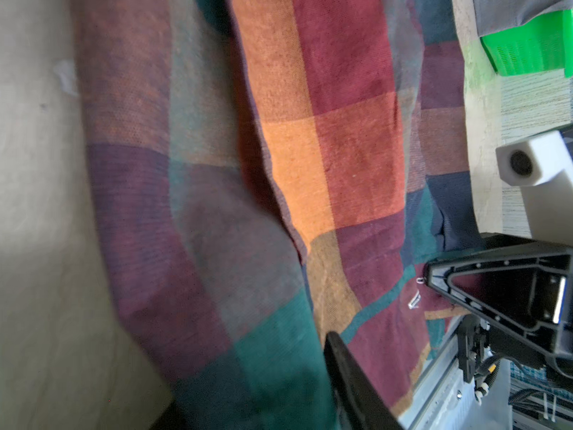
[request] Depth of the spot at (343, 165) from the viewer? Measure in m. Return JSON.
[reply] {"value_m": 0.118}
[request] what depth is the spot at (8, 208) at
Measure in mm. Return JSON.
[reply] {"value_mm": 57}
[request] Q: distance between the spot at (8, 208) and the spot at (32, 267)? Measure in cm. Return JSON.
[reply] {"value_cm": 1.5}
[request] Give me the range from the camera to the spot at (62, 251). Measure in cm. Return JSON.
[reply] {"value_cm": 6.4}
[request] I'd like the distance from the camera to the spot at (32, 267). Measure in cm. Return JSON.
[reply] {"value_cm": 6.1}
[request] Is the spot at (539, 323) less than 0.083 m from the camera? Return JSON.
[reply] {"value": false}
